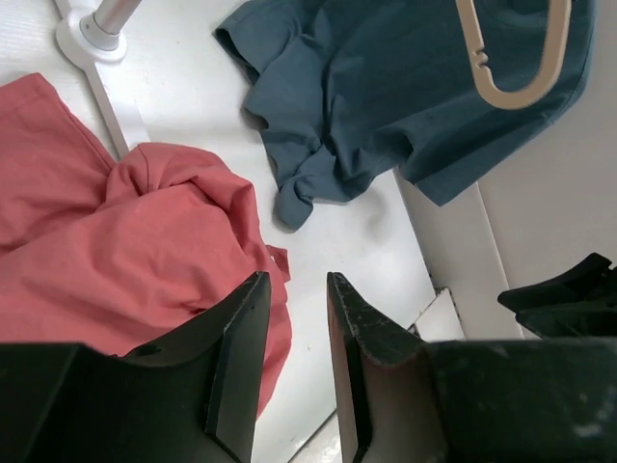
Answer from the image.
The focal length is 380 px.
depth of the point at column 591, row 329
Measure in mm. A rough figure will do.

About 353 millimetres.

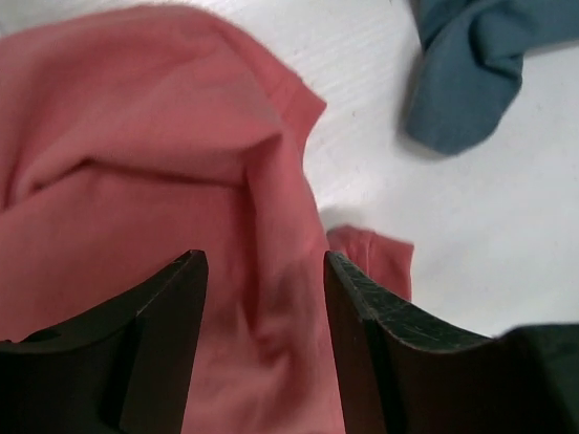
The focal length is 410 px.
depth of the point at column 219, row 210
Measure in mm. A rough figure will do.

About 171 millimetres.

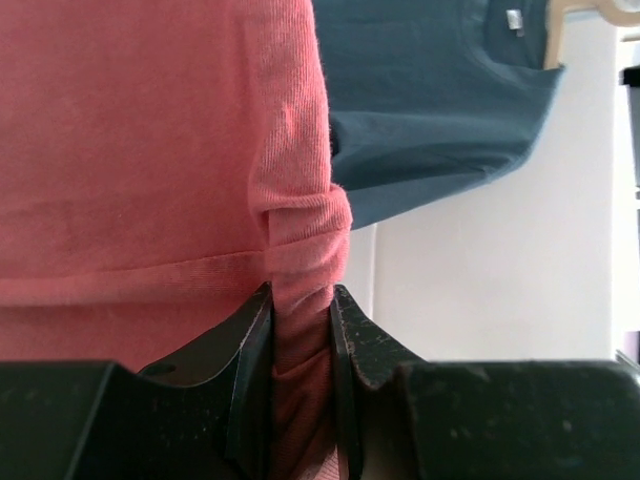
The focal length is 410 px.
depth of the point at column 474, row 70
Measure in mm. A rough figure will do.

About 533 millimetres.

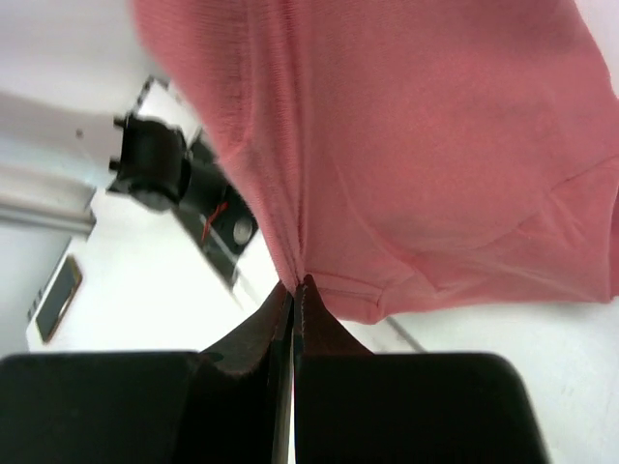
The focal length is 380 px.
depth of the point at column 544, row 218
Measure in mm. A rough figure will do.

About 254 millimetres.

